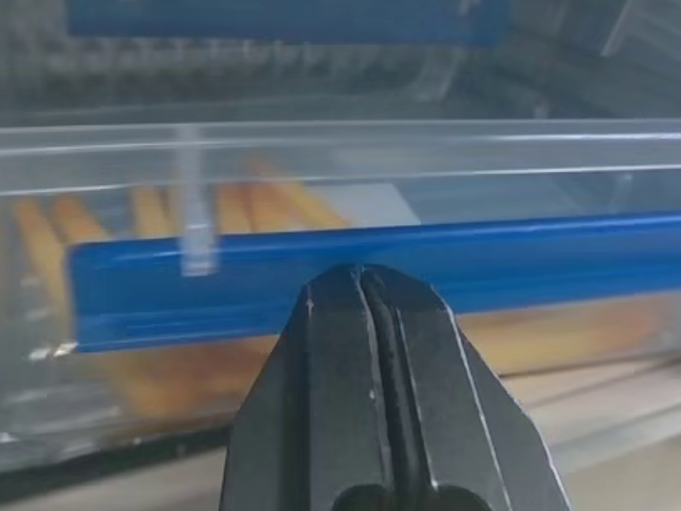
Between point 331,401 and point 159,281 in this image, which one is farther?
point 159,281

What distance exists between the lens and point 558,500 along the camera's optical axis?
61mm

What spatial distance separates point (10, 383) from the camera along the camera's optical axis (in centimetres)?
12.2

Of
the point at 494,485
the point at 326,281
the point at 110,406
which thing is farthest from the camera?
the point at 110,406

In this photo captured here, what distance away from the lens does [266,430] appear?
0.066 m

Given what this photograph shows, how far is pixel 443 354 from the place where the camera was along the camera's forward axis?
0.073 meters

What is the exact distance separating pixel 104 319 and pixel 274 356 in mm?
41

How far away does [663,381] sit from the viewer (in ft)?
0.642

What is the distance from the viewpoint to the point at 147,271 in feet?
0.323

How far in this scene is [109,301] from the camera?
10.2 cm

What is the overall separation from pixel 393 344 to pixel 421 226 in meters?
0.044

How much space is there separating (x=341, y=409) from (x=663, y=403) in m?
0.158

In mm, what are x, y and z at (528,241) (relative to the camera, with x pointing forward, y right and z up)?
(122, 34, 3)

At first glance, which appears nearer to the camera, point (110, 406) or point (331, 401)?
point (331, 401)

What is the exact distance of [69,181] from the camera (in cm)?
9.3

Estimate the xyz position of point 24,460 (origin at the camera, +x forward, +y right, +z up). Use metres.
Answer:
(0.131, -0.065, -0.042)

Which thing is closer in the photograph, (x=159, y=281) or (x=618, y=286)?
(x=159, y=281)

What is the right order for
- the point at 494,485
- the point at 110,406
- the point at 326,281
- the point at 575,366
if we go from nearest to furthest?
the point at 494,485, the point at 326,281, the point at 110,406, the point at 575,366

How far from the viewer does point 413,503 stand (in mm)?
61

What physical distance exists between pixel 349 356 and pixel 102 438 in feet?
0.286

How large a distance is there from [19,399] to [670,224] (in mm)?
134

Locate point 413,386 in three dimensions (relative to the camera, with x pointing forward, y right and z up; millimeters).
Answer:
(69, 7, -14)
